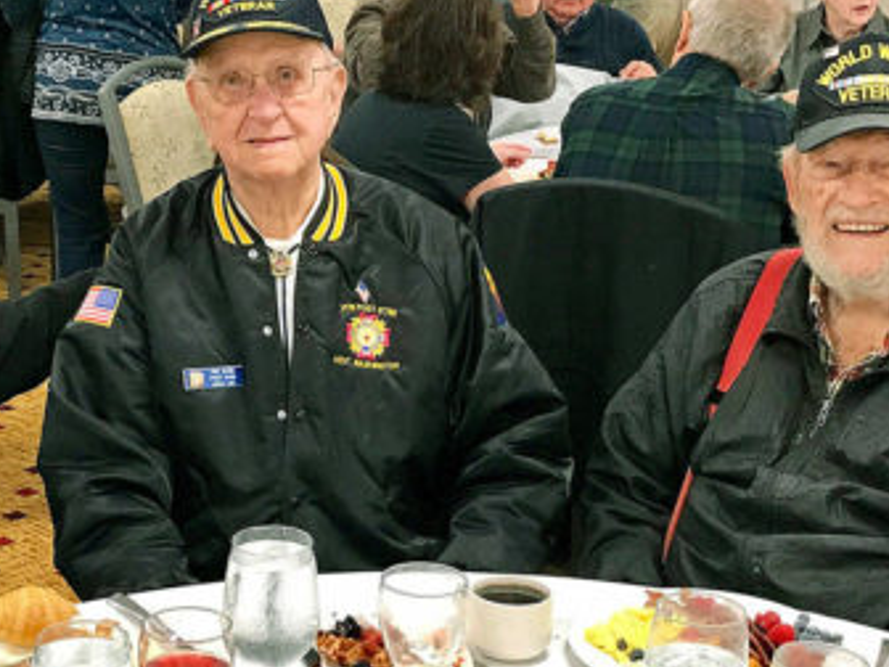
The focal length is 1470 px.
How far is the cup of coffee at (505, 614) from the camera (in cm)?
157.5
